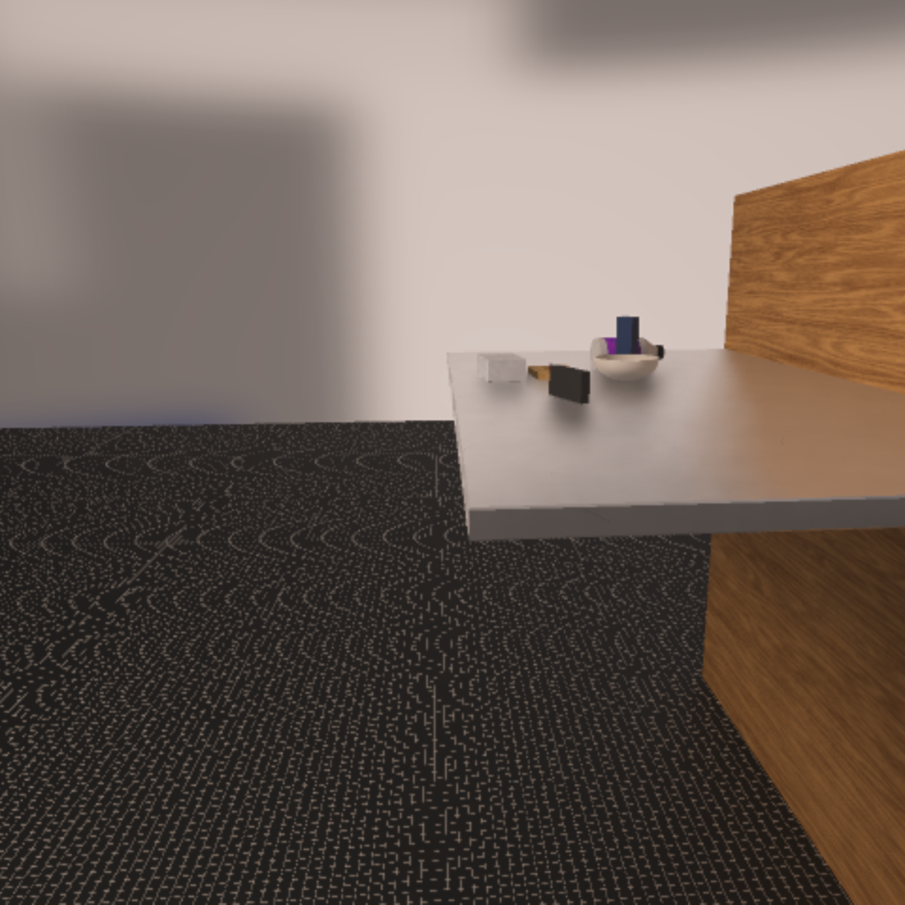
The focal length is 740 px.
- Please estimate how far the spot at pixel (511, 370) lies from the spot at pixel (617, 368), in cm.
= 18.9
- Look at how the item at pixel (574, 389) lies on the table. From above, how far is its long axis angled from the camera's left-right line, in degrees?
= 69
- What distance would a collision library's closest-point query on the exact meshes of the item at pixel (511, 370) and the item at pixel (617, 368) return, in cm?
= 13.1
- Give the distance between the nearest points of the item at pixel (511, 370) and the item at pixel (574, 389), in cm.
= 16.1
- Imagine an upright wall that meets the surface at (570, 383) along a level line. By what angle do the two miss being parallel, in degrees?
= 0
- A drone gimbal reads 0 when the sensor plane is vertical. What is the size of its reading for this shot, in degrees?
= 13
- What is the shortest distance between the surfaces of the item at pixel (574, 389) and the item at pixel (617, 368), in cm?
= 17.3
